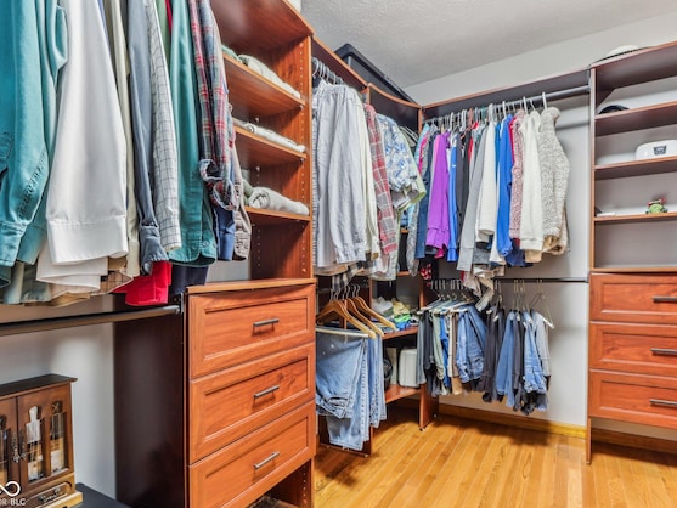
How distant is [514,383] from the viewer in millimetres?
1826

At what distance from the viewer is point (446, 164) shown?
2.01m

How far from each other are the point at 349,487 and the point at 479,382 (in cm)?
89

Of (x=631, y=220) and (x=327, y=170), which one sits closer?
(x=327, y=170)

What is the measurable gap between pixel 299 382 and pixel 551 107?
2.00 metres

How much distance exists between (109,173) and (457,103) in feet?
6.73

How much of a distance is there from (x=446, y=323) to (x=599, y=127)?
134 centimetres

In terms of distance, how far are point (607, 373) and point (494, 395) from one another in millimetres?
556

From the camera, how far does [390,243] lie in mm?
1653

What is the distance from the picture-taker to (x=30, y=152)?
1.97 feet

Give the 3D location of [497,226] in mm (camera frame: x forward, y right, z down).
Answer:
(1777, 809, -139)

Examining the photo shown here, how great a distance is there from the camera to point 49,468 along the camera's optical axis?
0.99m

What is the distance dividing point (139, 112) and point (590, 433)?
7.54 ft

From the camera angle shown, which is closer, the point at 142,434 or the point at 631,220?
the point at 142,434

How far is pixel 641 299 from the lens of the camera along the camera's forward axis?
1.65 meters

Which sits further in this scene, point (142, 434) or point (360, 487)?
point (360, 487)

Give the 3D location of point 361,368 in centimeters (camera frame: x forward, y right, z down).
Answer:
(156, 10, 50)

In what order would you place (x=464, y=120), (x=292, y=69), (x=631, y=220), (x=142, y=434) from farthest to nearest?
1. (x=464, y=120)
2. (x=631, y=220)
3. (x=292, y=69)
4. (x=142, y=434)

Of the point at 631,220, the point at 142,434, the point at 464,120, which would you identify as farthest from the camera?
the point at 464,120

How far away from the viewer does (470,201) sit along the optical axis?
1885mm

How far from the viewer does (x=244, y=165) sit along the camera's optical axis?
159 cm

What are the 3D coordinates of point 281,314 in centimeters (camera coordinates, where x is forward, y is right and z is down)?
(127, -20, 21)

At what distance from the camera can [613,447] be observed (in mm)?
1913
